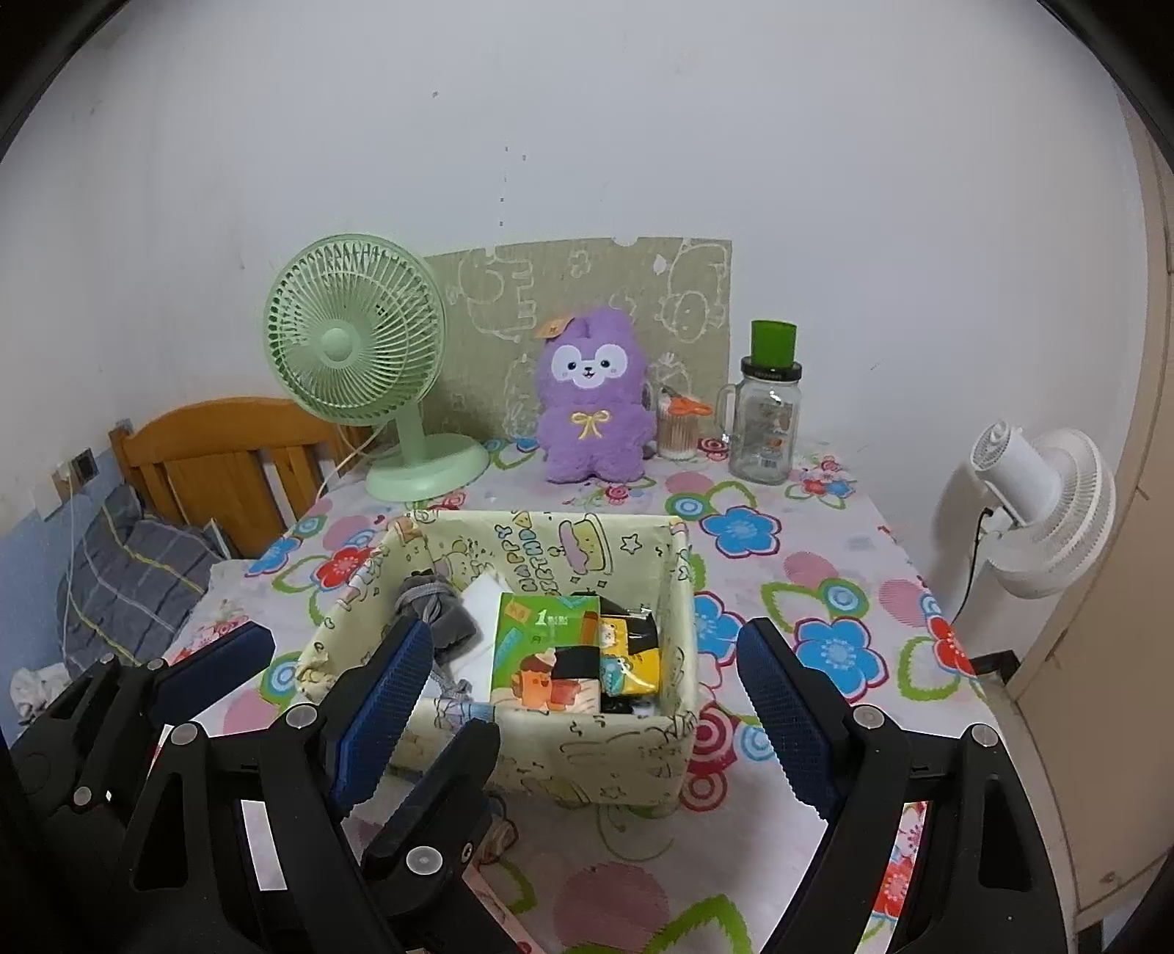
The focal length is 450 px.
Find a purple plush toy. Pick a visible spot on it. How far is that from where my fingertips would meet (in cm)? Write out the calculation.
Where the fingertips would meet: at (586, 627), depth ≈ 12.9 cm
Purple plush toy: at (596, 425), depth ≈ 51.1 cm
Ahead = object depth − fingertip depth = 51.1 − 12.9 = 38.2 cm
Right of the fingertips ≈ 1.5 cm
Down from the fingertips ≈ -12.4 cm
Straight-line distance = √(ahead² + right² + down²) = √(38.2² + 1.5² + (-12.4)²) = 40.2 cm
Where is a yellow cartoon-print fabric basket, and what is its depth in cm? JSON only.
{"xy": [609, 759], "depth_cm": 17.6}
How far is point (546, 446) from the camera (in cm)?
54.1
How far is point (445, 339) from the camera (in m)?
0.428
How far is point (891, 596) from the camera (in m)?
0.330
